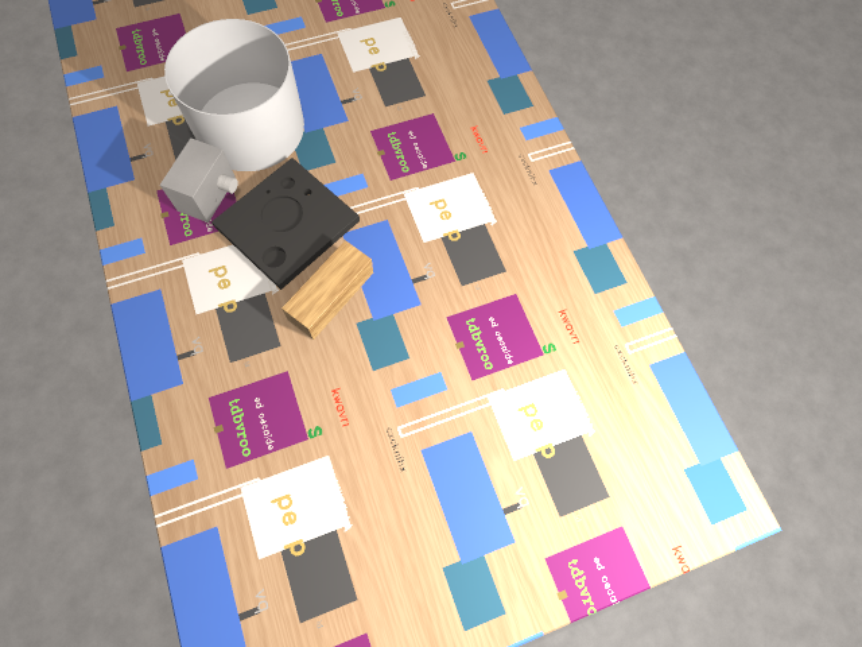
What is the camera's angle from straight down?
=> 21°
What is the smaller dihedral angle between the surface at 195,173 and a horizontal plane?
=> 0°
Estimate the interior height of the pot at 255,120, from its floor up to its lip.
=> 11cm
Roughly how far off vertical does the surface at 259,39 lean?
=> 0°
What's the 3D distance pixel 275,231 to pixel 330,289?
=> 13cm
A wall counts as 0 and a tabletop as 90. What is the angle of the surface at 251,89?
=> 88°
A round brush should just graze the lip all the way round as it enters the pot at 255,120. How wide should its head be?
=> 15cm
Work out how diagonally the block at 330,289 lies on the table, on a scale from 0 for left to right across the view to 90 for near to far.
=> 53°
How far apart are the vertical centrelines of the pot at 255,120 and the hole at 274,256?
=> 22cm
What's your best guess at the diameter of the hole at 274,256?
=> 3cm
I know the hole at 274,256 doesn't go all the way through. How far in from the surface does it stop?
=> 1cm
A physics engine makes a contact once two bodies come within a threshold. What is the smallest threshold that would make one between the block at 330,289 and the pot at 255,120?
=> 17cm
